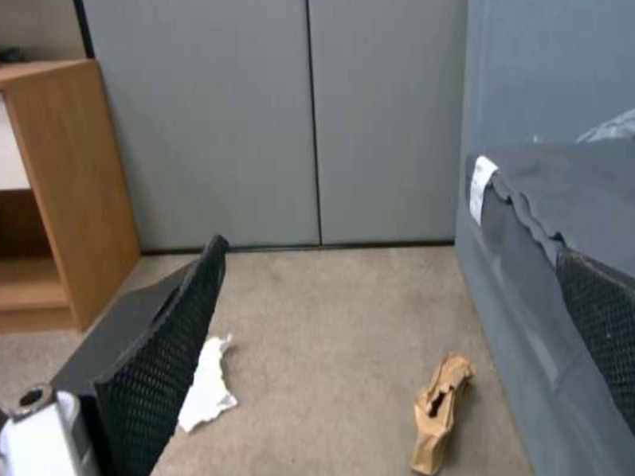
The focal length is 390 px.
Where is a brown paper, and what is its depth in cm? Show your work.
Pixel: (438, 399)
Endpoints: (414, 405), (453, 419)
Size in pixels = √((453 − 414)² + (419 − 405)²) = 41 px
Physical size ≈ 6.2 cm
Distance from the camera = focal length × physical size / size in pixels = 390 × 6.2 / 41 = 59.0 cm
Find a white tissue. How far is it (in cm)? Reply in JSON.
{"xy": [209, 399], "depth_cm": 70.1}
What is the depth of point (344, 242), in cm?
114.1
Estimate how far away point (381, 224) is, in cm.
112.0
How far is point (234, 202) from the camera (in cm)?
110.5
